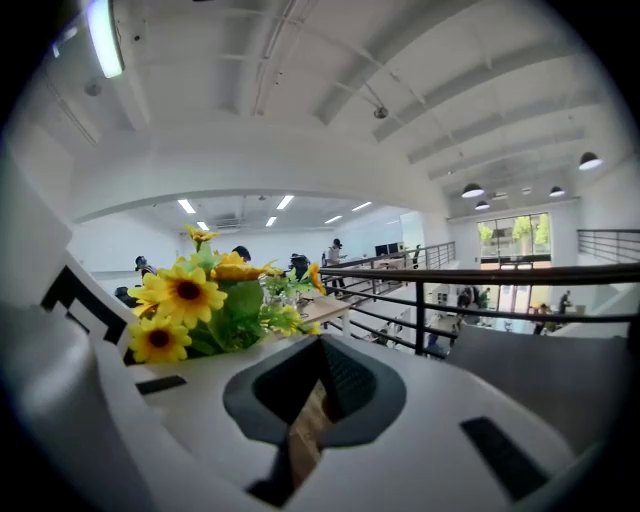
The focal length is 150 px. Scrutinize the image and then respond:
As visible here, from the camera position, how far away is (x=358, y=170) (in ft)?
8.737

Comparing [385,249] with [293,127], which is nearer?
[293,127]

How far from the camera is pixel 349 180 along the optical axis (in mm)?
2533

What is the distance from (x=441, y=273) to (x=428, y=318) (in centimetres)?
527.8

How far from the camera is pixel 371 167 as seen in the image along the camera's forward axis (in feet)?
9.407

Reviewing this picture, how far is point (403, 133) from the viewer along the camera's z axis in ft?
8.680

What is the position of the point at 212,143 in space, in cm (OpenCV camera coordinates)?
(-137.2, -146.3, 141.3)

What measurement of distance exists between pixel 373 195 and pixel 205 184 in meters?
2.839

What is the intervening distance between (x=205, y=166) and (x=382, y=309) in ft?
11.629

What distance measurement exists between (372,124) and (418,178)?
2.619 metres

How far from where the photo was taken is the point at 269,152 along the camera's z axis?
70.94 inches

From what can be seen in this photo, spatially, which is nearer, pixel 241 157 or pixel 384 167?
pixel 241 157

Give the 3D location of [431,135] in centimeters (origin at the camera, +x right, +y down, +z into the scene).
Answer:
(270.1, -297.7, 257.0)

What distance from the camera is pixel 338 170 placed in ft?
7.911

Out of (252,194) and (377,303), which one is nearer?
(252,194)

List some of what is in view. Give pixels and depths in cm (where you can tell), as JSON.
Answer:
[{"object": "flowers", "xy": [195, 305]}, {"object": "dark railing", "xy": [450, 275], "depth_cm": 69.3}]

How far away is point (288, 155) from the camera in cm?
194.5

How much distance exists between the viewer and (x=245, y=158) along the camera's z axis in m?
1.640
